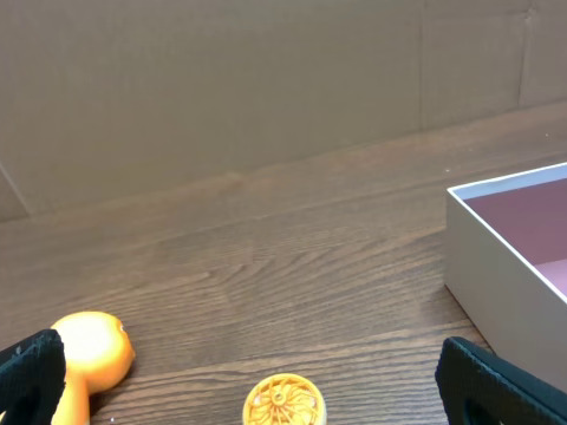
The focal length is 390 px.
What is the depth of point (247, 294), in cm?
36.3
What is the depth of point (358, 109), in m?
0.570
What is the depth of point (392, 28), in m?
0.516
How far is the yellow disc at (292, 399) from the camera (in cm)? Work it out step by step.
Actual size ≈ 4.8 cm
Edges: (246, 399), (323, 399)
Size in the image = 323 − 246 = 77 px
Depth = focal length × actual size ÷ size in the image = 390 × 4.8 ÷ 77 = 24.3 cm
